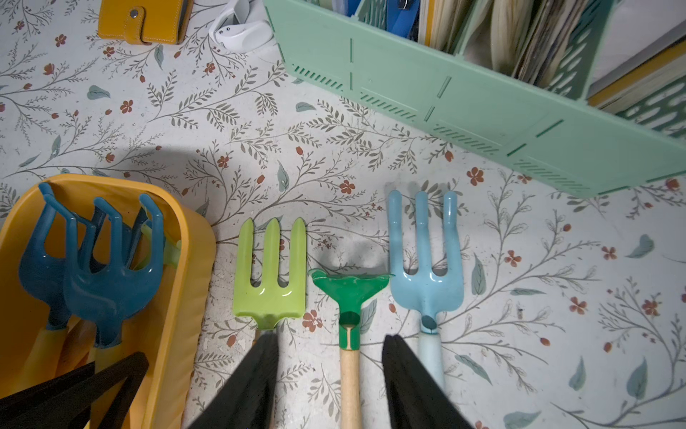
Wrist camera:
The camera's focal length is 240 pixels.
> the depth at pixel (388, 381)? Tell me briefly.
Close to 9.0 cm.
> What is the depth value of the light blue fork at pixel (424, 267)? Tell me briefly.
The light blue fork at pixel (424, 267) sits about 22.8 cm away.
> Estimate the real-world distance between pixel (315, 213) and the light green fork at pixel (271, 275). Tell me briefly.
Approximately 7.2 cm.
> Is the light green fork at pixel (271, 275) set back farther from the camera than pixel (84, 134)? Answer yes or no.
no
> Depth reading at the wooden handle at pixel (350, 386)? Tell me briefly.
Around 20.3 cm.
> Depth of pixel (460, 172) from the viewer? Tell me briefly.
Estimated at 24.8 cm.
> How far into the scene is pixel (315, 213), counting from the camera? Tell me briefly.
Maybe 25.2 cm.
